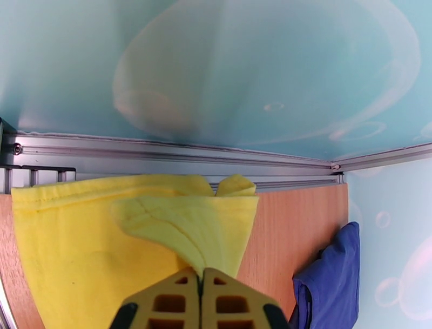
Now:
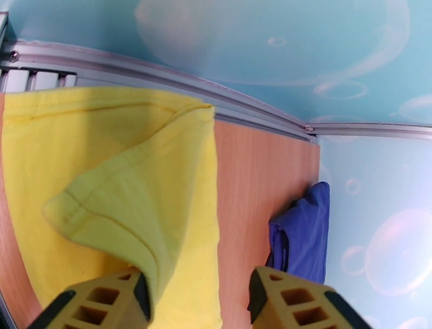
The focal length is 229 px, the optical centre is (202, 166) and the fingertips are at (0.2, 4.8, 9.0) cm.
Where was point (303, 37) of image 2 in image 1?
[302, 97]
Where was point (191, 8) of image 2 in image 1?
[170, 94]
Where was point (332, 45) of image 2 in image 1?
[337, 96]
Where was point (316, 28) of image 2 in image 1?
[314, 86]
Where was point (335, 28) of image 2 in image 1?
[336, 81]
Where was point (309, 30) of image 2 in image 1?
[307, 89]
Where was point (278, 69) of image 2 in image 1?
[286, 128]
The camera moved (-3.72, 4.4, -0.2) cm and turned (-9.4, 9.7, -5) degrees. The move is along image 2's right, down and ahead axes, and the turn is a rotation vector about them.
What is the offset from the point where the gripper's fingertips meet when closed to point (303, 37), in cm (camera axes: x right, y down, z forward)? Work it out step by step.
Same point in image 1: (302, 97)
Lens distortion: too large to triangulate
Estimated depth ≈ 17.8 cm
Right of the camera ≈ 9.9 cm
Down from the camera ≈ -12.6 cm
From the fingertips = (right, down, depth) - fingertips = (9.9, -12.6, 17.8) - (0.2, 4.8, 9.0) = (9.7, -17.4, 8.8) cm
Between the fingers? no
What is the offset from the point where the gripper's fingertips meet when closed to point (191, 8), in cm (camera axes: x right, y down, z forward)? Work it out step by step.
Same point in image 1: (170, 94)
Lens distortion: small
With the camera's turn undone = (170, 94) rotated by (9.4, -9.7, 5) degrees = (134, 42)
Disparity in x = 134 - 191 = -57 px
Pixels from centre = 134 - 202 = -68 px
Depth = (focal length * move right - pixels from centre * move ahead) / disparity = (229 * (-3.72) - (-68) * (-0.2)) / (-57) = (-851.88 - 13.6) / (-57) = -865.48 / (-57) = 15.2 cm
Right of the camera ≈ -0.9 cm
Down from the camera ≈ -12.9 cm
From the fingertips = (right, down, depth) - fingertips = (-0.9, -12.9, 15.2) - (0.2, 4.8, 9.0) = (-1.1, -17.7, 6.2) cm
Between the fingers? no
